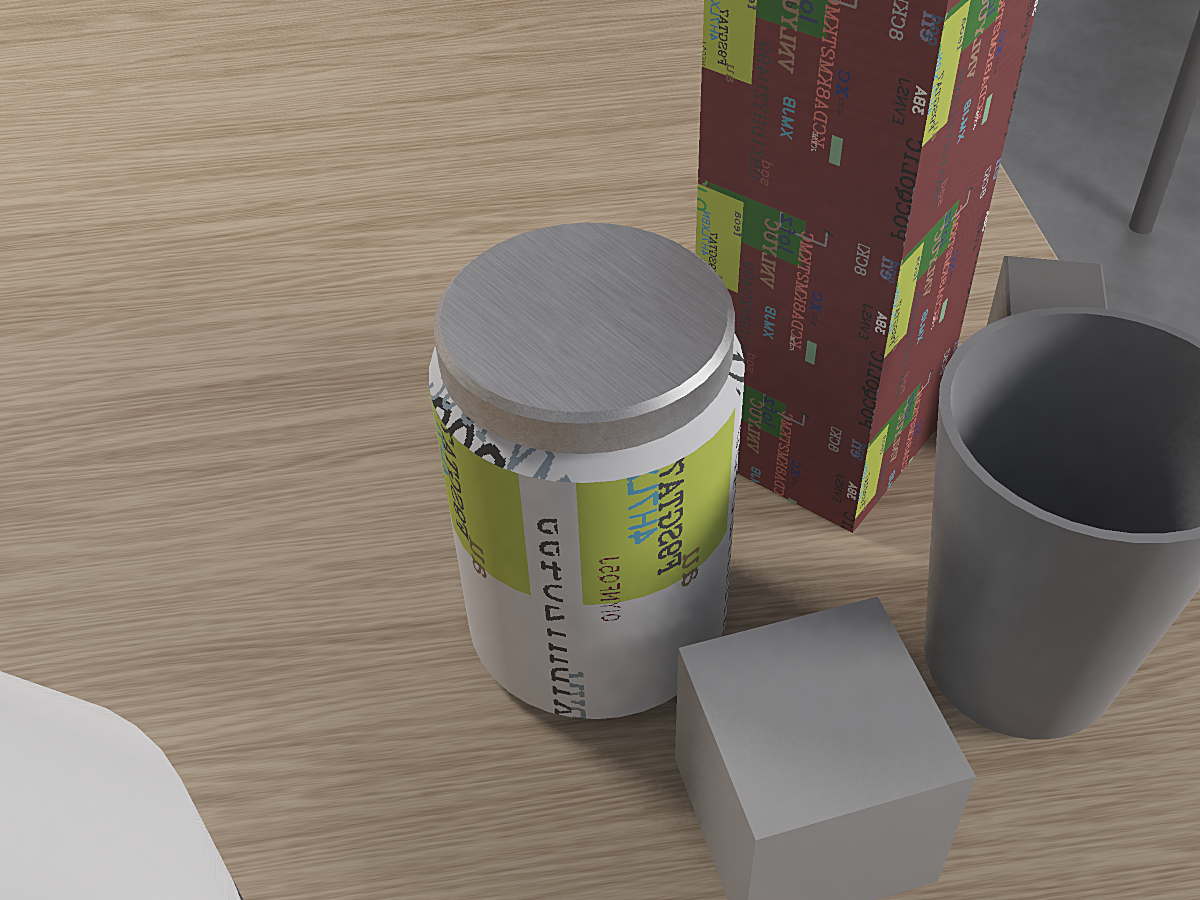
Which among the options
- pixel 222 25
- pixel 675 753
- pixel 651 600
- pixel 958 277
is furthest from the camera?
pixel 222 25

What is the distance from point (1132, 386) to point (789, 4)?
0.15m

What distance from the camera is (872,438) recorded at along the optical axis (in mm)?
439

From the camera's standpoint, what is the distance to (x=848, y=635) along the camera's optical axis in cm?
37.0

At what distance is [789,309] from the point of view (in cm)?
42.3

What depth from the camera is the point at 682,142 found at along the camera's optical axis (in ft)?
2.12

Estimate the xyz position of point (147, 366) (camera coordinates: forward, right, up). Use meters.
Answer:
(0.543, -0.187, 0.035)

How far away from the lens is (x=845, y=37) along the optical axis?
0.35 m

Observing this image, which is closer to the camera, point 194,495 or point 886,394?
point 886,394

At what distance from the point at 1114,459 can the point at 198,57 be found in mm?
530

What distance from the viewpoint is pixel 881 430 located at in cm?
44.4

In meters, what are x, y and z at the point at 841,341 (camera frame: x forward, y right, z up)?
(0.417, 0.077, 0.034)

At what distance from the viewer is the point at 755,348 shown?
444 mm

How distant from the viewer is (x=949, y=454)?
1.152ft

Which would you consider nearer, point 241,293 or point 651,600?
point 651,600

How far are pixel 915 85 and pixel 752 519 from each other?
0.18 m

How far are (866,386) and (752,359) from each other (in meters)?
0.04
